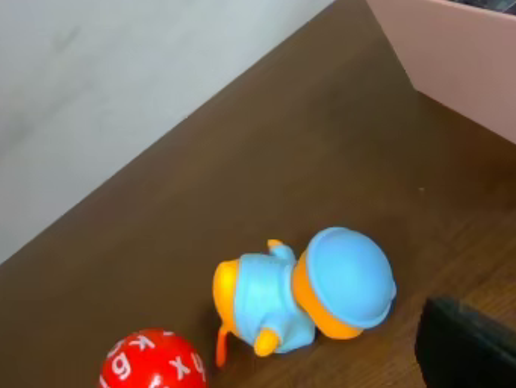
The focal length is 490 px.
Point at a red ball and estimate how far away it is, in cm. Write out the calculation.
Pixel: (152, 375)
Edge pixels: (102, 375), (205, 375)
Size in the image = 205 − 102 = 103 px
Physical size ≈ 5.8 cm
Depth = focal length × physical size / size in the image = 490 × 5.8 / 103 = 27.6 cm
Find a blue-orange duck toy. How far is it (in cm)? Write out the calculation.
Pixel: (283, 294)
Edge pixels: (217, 309), (391, 272)
Size in the image = √((391 − 217)² + (309 − 272)²) = 178 px
Physical size ≈ 10.1 cm
Depth = focal length × physical size / size in the image = 490 × 10.1 / 178 = 27.8 cm
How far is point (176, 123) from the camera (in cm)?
64.2
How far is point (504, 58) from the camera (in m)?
0.239
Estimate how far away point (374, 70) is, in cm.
44.7
